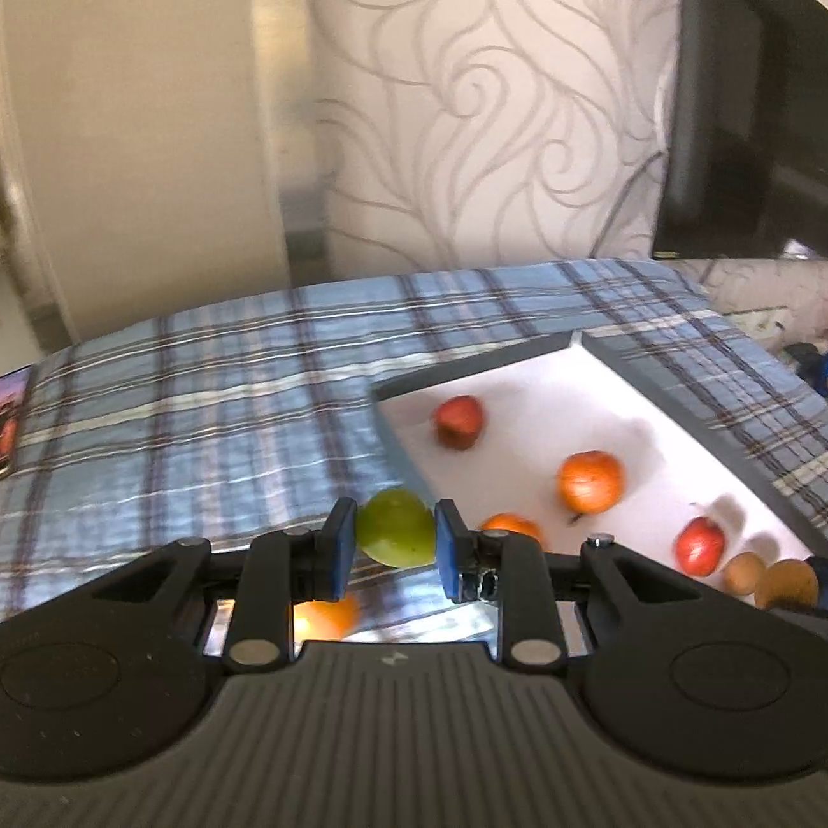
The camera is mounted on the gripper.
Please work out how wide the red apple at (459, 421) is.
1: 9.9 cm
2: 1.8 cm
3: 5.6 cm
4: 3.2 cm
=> 4: 3.2 cm
